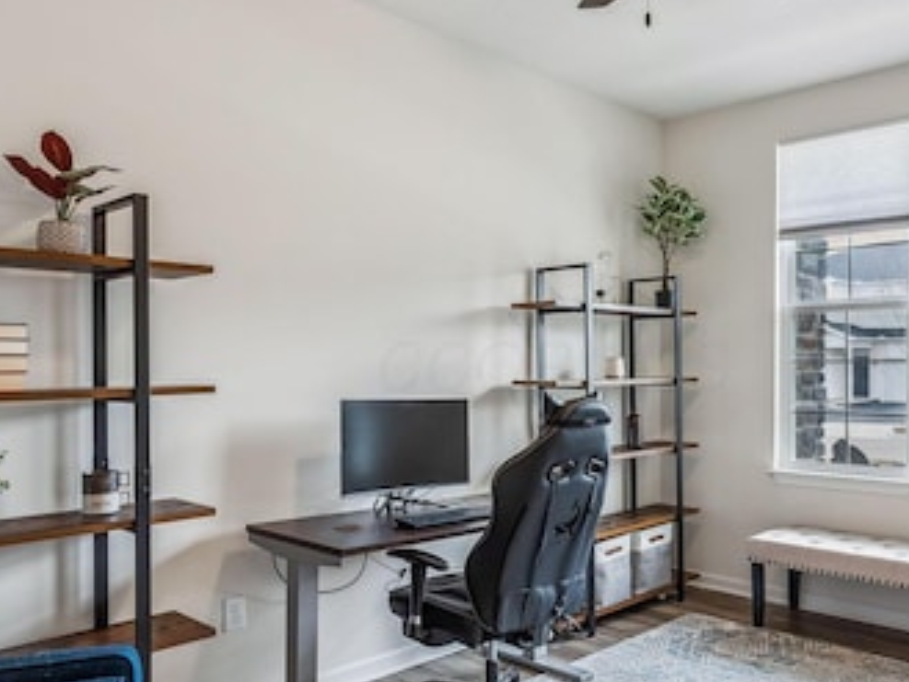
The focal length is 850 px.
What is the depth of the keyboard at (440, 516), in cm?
310.9
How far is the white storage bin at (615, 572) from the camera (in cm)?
413.3
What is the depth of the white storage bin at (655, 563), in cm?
438.7
